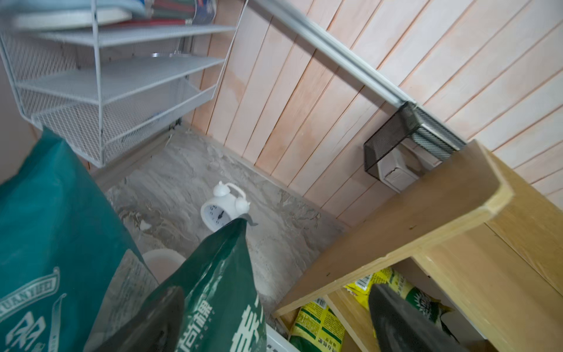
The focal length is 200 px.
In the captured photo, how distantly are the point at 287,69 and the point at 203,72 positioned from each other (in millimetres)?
236

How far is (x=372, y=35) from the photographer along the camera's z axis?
0.414 metres

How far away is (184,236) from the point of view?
1.354 ft

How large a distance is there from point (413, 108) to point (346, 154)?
0.190 metres

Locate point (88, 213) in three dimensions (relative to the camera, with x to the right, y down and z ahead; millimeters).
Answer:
(-135, 23, 141)

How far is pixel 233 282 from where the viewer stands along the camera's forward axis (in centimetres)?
16.2

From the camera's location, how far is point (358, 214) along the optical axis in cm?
65.8

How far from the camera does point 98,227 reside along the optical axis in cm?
14.6

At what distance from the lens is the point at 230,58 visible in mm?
507

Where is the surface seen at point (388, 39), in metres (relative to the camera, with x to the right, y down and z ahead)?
(0.234, -0.274, 0.412)

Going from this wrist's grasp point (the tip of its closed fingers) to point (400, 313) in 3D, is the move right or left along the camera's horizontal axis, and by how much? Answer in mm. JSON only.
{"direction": "right", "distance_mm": 45}

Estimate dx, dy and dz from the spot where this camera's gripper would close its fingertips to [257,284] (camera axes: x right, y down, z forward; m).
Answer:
(-0.043, 0.160, 0.325)

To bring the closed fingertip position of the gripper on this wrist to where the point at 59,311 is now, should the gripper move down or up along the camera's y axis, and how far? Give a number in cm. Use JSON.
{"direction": "down", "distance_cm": 1.9}

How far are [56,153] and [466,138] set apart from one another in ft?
2.307

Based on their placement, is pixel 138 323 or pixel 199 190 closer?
pixel 138 323

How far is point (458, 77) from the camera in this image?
0.421 m

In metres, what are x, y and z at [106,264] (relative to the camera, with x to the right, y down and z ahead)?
(-0.127, 0.060, 0.146)

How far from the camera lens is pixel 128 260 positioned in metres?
0.168

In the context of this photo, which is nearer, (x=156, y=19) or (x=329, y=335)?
(x=156, y=19)

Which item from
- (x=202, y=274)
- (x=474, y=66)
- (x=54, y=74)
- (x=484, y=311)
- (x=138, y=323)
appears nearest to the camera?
(x=138, y=323)

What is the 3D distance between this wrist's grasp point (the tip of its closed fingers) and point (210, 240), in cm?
10.1

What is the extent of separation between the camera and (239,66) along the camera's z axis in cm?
51.3

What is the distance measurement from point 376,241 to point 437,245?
7.1 centimetres

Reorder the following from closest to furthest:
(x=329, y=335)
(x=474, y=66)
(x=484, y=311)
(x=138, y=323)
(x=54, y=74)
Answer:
1. (x=138, y=323)
2. (x=484, y=311)
3. (x=54, y=74)
4. (x=329, y=335)
5. (x=474, y=66)

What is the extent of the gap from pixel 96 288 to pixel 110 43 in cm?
20.6

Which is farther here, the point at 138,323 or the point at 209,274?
the point at 209,274

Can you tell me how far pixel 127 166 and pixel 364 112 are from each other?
0.579 m
